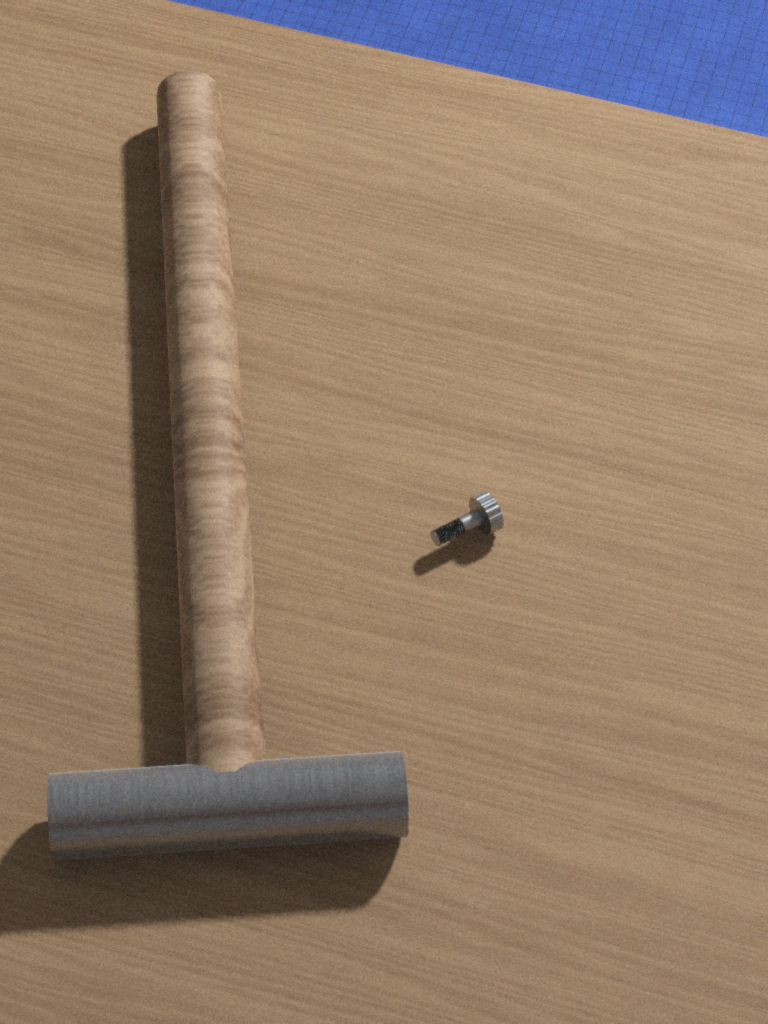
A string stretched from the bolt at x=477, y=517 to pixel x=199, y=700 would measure 12.3 cm.
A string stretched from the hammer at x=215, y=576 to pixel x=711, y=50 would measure 162.7 cm.
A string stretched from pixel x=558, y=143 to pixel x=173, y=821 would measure 34.1 cm.
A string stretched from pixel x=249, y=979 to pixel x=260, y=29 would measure 41.5 cm.
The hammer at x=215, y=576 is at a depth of 75.8 cm.
